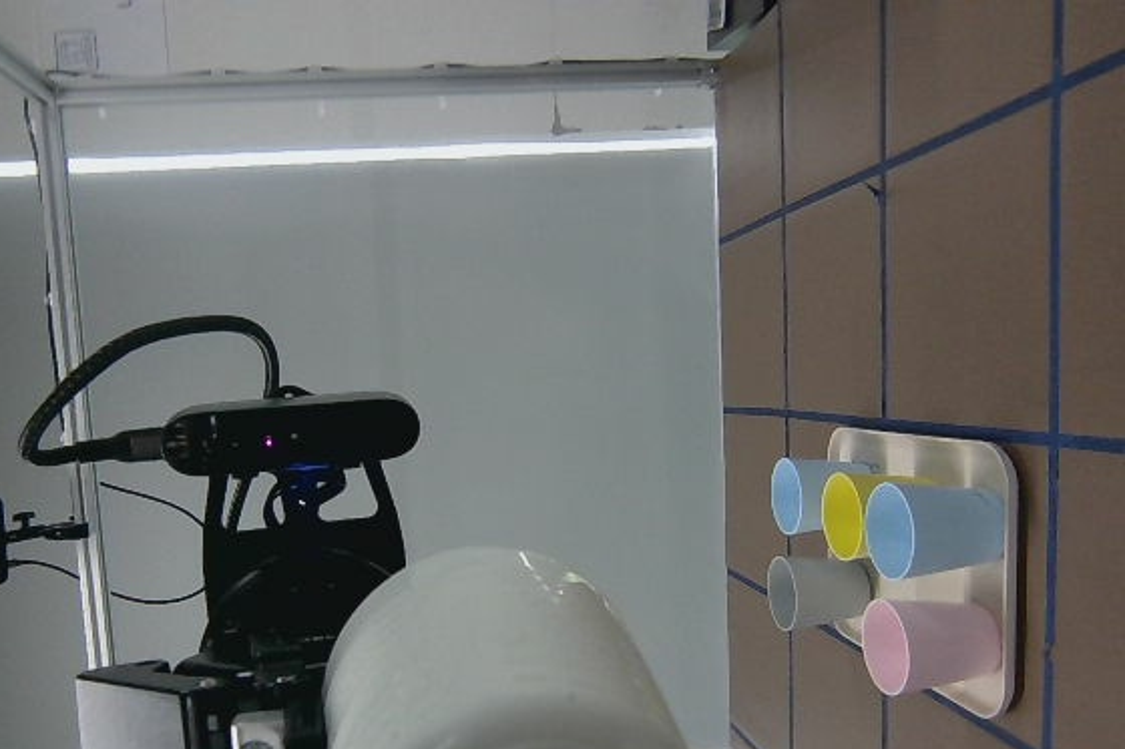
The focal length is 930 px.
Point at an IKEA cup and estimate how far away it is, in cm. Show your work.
Pixel: (917, 643)
Edges: (932, 603), (932, 687)
Size in the image = 687 - 603 = 84 px
Actual size: about 6.4 cm
Distance from the camera = focal length * actual size / size in the image = 930 * 6.4 / 84 = 70.9 cm
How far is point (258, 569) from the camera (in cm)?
31.7
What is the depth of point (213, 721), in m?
0.26
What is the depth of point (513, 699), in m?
0.15
